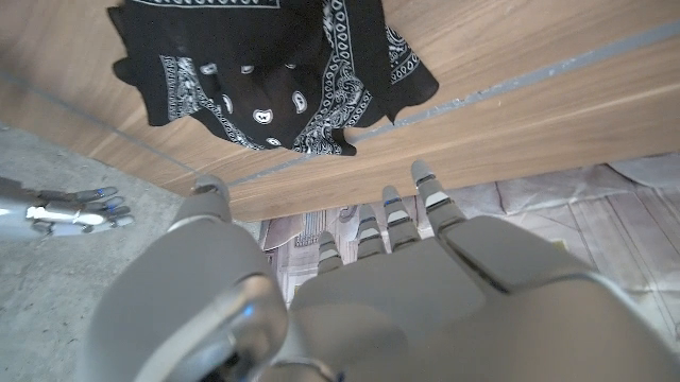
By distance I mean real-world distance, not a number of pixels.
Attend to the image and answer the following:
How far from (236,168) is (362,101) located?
1.220 ft

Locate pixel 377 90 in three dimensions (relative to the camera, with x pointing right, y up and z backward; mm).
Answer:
(54, 123, -297)

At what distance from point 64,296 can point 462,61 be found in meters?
0.97

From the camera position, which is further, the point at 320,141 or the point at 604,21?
the point at 320,141

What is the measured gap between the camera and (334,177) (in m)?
0.47

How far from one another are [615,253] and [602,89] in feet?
0.82

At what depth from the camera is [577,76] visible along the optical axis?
0.728ft

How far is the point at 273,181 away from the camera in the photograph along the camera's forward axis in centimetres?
56.2

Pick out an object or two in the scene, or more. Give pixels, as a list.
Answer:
- bandana (270, 73)

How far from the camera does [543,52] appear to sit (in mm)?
219

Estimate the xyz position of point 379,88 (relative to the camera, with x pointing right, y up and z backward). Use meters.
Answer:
(0.056, 0.124, -0.294)

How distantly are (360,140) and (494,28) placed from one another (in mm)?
202

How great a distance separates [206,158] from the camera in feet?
1.83

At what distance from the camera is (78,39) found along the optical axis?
14.38 inches

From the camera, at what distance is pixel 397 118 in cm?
32.5

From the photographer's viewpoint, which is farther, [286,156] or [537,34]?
[286,156]

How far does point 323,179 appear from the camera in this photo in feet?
1.62

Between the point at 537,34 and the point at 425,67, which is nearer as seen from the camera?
the point at 537,34
